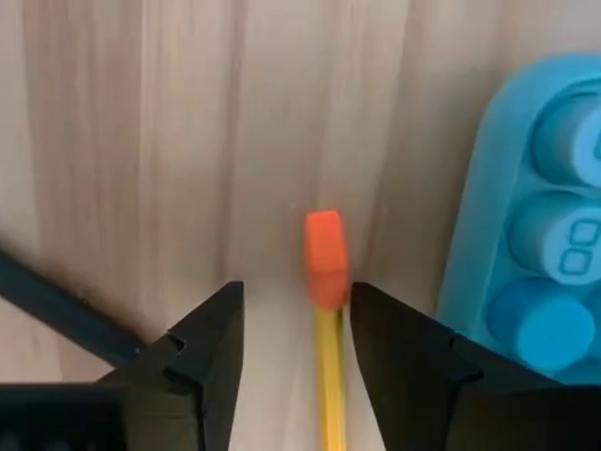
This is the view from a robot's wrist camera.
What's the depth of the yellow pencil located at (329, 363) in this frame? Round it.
12 cm.
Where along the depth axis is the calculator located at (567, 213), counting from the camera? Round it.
8 cm.
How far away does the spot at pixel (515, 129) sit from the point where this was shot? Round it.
9 cm.
